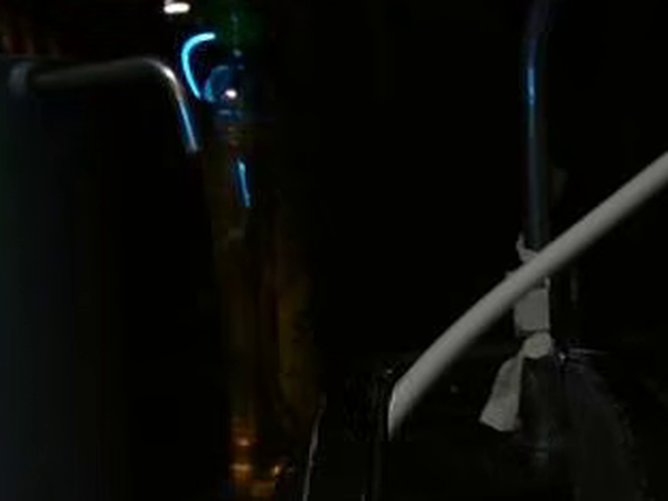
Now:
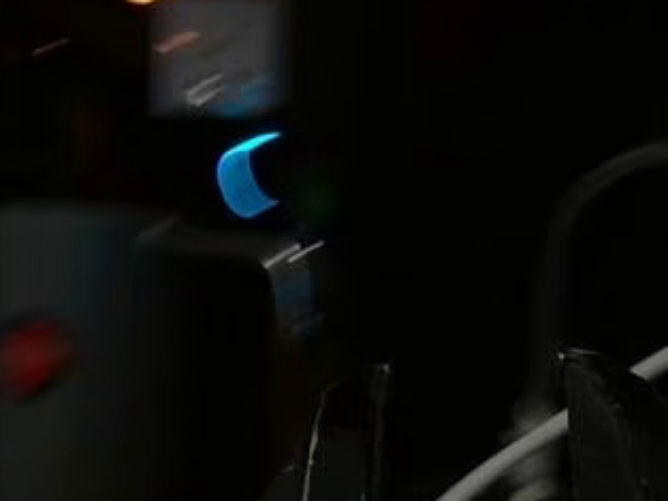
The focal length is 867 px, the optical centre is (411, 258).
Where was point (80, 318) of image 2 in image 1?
out of view
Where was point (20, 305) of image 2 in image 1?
out of view
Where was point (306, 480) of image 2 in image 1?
on the gripper
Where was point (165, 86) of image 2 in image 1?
out of view
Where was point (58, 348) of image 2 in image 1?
out of view
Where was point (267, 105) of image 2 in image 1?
out of view
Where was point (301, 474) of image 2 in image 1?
on the gripper
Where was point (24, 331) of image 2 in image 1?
out of view
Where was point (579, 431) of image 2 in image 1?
on the gripper
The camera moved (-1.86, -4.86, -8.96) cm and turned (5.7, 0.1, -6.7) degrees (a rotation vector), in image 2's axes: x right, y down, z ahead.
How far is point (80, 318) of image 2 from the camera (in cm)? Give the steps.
In image 1: out of view, so can't triangulate
Depth ≈ 46.0 cm
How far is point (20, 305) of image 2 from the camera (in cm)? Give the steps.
In image 1: out of view, so can't triangulate
Depth ≈ 45.9 cm
